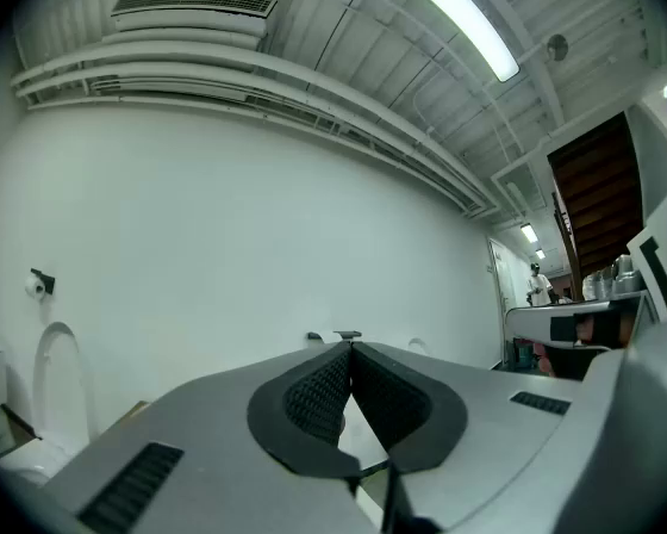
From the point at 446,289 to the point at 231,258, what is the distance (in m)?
1.848

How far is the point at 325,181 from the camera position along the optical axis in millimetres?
1302

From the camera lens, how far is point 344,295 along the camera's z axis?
1.143m

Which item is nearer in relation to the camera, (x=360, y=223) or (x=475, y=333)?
(x=360, y=223)

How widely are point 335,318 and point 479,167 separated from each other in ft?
8.676

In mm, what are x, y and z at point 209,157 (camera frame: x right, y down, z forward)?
(-847, -710, 964)

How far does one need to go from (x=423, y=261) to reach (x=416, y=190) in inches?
34.98

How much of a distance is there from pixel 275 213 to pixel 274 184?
0.232m

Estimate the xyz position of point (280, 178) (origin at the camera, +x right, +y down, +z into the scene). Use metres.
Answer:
(-0.378, -0.613, 1.154)

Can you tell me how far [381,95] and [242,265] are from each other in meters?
1.789

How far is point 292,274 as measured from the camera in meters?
1.041

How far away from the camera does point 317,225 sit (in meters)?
1.181

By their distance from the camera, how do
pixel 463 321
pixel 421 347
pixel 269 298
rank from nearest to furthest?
1. pixel 269 298
2. pixel 421 347
3. pixel 463 321

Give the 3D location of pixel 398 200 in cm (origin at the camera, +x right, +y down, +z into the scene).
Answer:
(63.3, -65.1, 162.2)

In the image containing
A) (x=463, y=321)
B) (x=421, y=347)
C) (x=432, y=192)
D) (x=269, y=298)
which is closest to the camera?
(x=269, y=298)

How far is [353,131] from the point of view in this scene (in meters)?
1.396

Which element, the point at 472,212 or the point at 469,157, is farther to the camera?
the point at 472,212

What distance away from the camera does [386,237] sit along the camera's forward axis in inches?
55.88

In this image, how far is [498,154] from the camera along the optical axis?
1.493 metres

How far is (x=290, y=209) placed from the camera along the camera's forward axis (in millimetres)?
1131

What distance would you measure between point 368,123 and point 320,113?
1.304 feet

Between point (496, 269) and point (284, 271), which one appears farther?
point (496, 269)

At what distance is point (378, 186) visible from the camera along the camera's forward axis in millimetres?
1544
